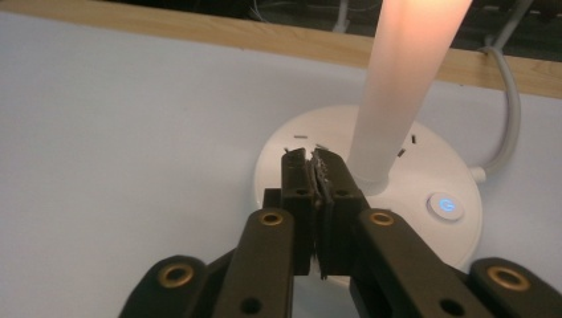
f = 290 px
### I'd like the distance from the camera to the power button at (446, 204). Answer in centimeters.
About 13.8 centimeters

### Depth estimate for the lit stem at (398, 85), please. Answer in centimeters.
About 9.8 centimeters

### Depth comparison between the surface at (114, 180) and the surface at (440, 217): which is farther?
The surface at (114, 180)

### how far is the surface at (440, 217) from the lit stem at (398, 85) in real life
Answer in centimeters.
About 7.3 centimeters

